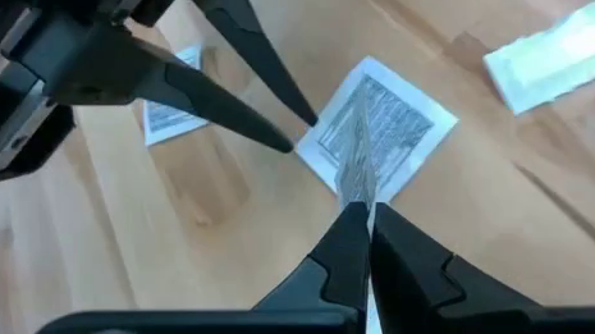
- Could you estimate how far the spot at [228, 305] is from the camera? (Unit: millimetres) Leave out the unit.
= 184
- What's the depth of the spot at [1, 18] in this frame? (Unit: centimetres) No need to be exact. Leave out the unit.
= 13
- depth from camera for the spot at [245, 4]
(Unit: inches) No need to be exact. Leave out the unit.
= 6
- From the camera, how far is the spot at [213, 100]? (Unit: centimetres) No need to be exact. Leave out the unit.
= 15
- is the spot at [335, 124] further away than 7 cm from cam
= yes
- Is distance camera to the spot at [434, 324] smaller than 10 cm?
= yes
